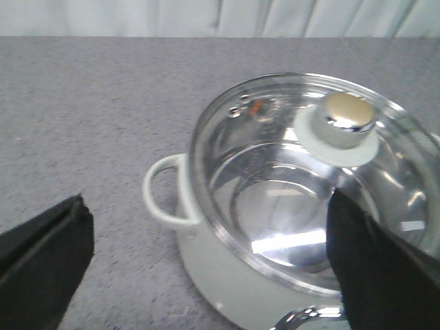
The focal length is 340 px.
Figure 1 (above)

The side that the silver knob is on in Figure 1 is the right.
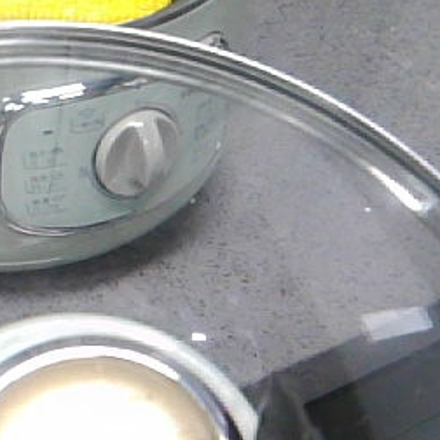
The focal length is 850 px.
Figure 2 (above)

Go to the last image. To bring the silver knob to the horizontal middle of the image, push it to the right.
